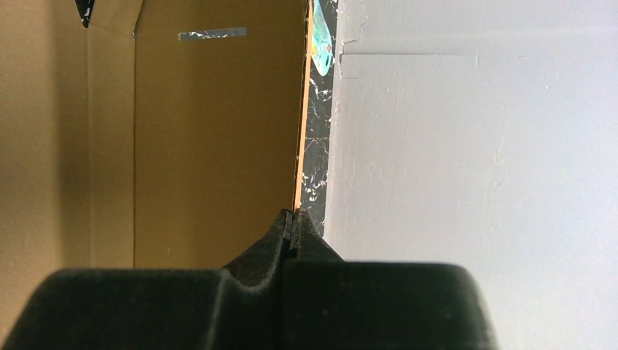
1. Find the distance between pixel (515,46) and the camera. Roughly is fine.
Approximately 49 centimeters.
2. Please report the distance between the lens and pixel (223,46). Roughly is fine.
17 centimeters, roughly.
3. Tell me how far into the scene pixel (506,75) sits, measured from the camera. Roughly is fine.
Pixel (506,75) sits about 50 centimeters away.
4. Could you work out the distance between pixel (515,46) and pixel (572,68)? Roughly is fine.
My estimate is 9 centimeters.
